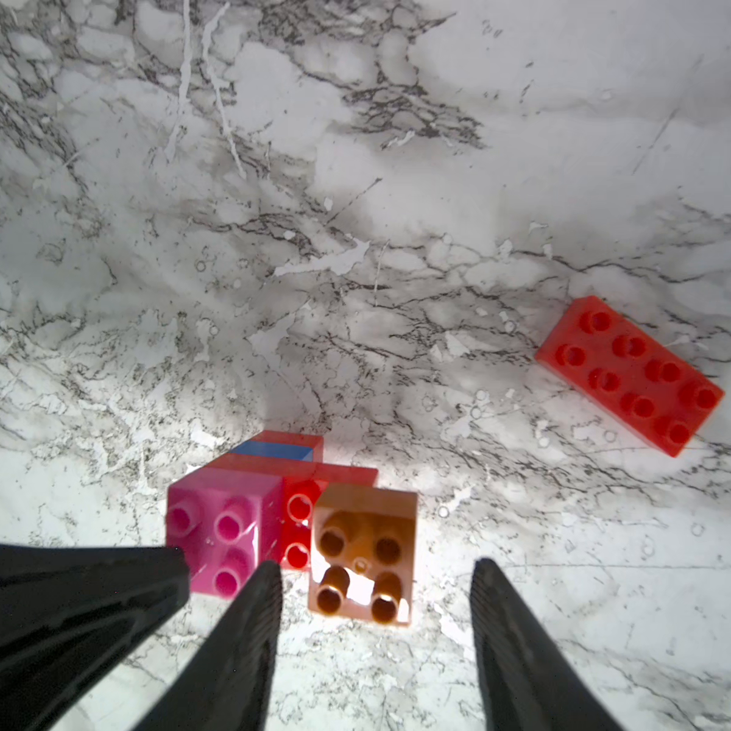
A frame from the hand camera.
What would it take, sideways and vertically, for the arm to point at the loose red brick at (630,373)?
right: 10.1 cm; up: 0.7 cm

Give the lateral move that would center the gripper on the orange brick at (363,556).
left: 0.5 cm

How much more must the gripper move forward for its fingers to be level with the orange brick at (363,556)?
2.1 cm

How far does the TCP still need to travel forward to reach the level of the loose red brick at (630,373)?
8.4 cm

